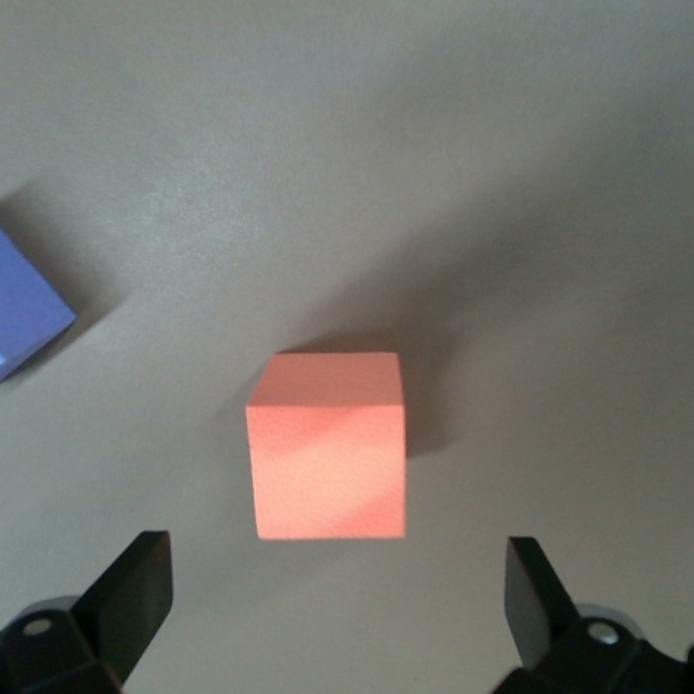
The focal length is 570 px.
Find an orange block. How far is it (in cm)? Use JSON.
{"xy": [327, 425], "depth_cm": 21.0}
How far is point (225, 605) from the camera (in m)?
0.316
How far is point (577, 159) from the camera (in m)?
0.242
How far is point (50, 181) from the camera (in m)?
0.242
